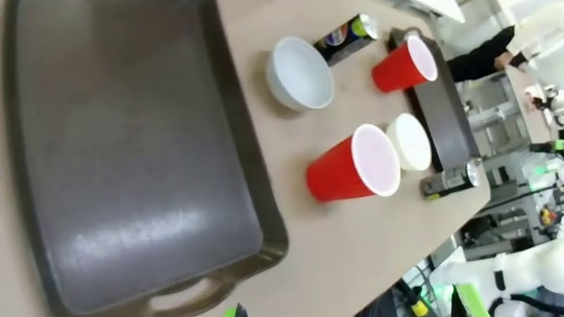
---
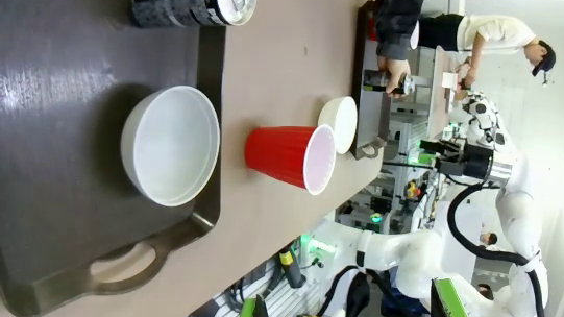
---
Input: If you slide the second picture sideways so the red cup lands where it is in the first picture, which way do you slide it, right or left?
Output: right
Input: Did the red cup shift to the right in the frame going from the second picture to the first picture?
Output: yes
